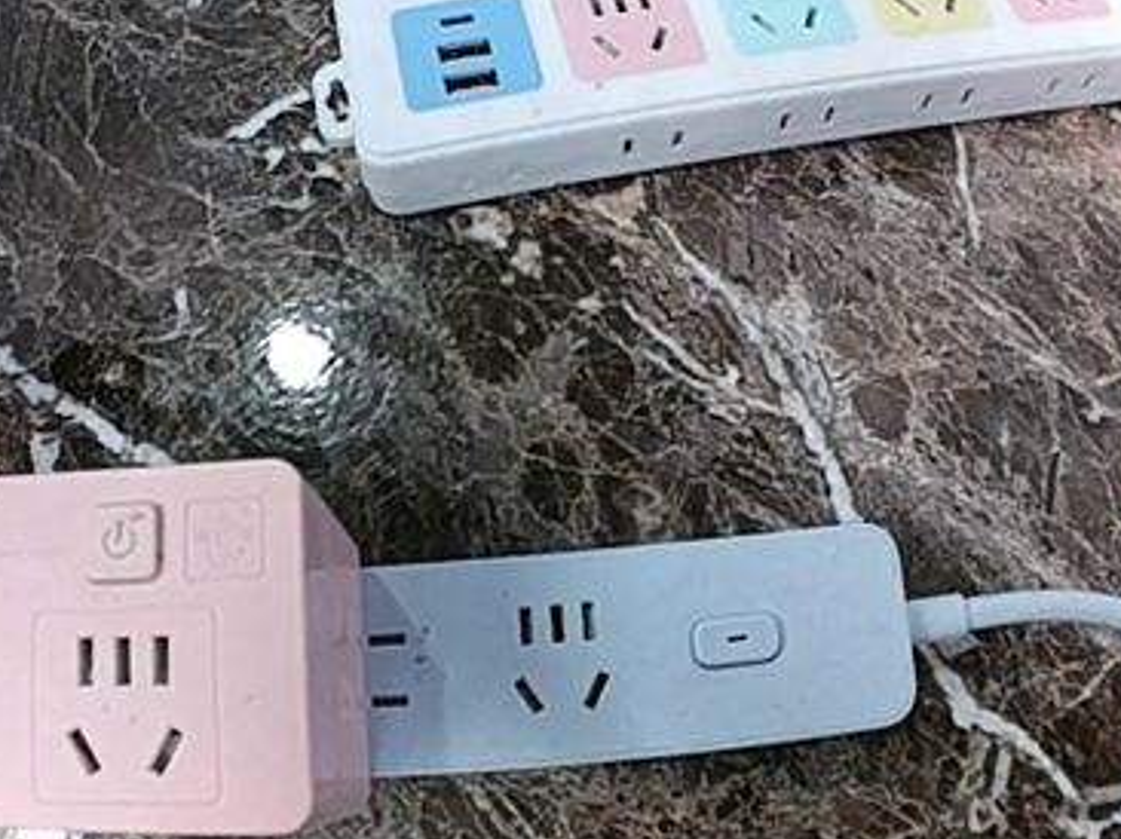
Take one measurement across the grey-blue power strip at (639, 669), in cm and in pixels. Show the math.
Physical size ~ 4.3 cm
Edge pixels: (629, 549), (647, 756)
Size in the image = sqrt((647 - 629)**2 + (756 - 549)**2) = 208 px
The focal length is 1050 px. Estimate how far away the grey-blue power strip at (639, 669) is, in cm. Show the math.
Distance = focal length * physical size / size in the image = 1050 * 4.3 / 208 = 21.7 cm
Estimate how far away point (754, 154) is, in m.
0.271
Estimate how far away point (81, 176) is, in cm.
29.2
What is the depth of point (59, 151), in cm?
29.6
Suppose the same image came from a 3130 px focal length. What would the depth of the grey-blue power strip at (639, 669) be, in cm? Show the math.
Distance = focal length * physical size / size in the image = 3130 * 4.3 / 208 = 64.7 cm
